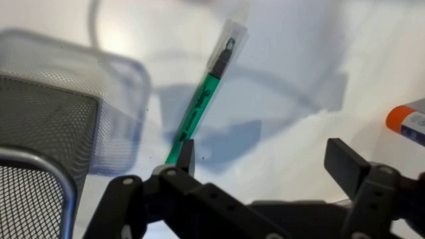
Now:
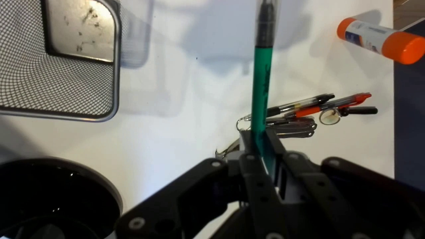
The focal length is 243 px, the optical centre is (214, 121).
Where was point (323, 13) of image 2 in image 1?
[370, 100]
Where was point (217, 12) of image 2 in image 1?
[233, 104]
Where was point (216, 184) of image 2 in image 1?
on the gripper
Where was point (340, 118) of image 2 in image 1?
hidden
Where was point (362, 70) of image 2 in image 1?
[415, 164]
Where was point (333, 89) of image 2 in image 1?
hidden
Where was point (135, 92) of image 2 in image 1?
hidden
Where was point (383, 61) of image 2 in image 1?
out of view
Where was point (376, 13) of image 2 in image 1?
out of view
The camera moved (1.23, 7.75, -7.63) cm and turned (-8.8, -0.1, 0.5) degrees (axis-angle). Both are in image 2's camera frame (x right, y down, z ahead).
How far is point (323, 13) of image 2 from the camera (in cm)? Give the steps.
Same point in image 1: (370, 100)
Lens distortion: small
Without the rotation = (370, 100) rotated by (8.8, 0.1, -0.5) degrees = (374, 60)
Shift in x = 374 - 323 = 51 px
Pixels from centre = 374 - 214 = 160 px
Depth = (focal length * move right - pixels from centre * move ahead) / shift = (243 * 1.23 - 160 * (-7.63)) / 51 = (298.89 - (-1220.8)) / 51 = 1519.69 / 51 = 29.8 cm
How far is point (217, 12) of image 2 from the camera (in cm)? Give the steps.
Same point in image 1: (233, 104)
Lens distortion: small
Without the rotation = (233, 104) rotated by (8.8, 0.1, -0.5) degrees = (234, 66)
Shift in y = 66 - 12 = 54 px
Pixels from centre = 66 - 121 = -55 px
Depth = (focal length * move down - pixels from centre * move ahead) / shift = (243 * 7.75 - (-55) * (-7.63)) / 54 = (1883.25 - 419.65) / 54 = 1463.6 / 54 = 27.1 cm
